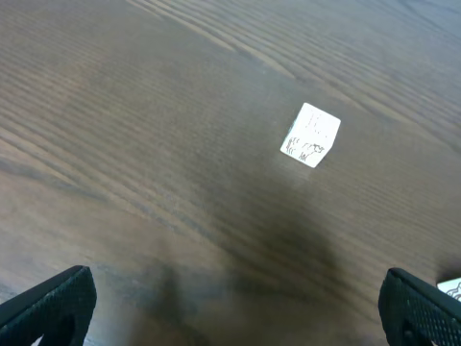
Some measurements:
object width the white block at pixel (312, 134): 3.1 centimeters
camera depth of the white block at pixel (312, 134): 21.8 centimeters
